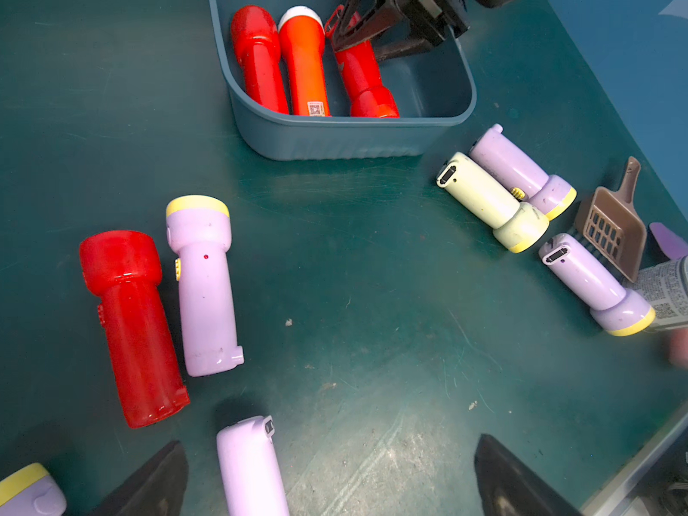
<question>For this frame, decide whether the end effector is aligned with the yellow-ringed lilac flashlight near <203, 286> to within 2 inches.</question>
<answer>No</answer>
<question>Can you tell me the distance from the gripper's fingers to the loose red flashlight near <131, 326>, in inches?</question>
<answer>6.0 inches</answer>
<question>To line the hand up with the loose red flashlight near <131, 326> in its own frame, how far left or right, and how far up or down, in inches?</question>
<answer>Left: 4.9 inches, then down: 0.9 inches</answer>
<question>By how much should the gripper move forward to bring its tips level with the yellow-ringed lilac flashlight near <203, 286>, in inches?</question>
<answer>4.2 inches</answer>
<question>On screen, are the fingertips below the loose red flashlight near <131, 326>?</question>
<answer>Yes</answer>
